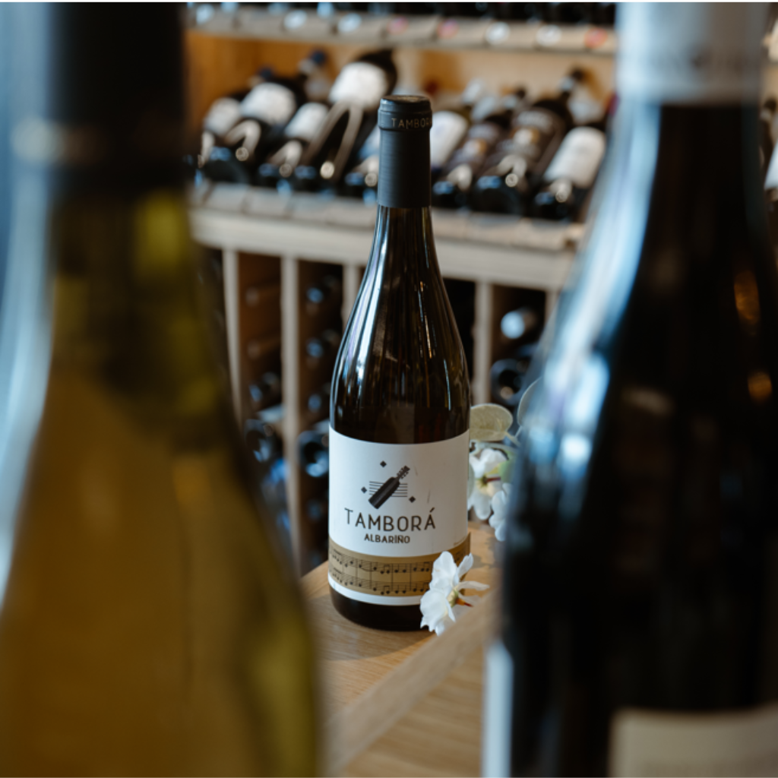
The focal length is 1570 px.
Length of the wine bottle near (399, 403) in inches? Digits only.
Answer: 12.8
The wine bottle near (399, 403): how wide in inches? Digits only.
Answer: 3.3
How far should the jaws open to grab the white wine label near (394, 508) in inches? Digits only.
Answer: 3.6
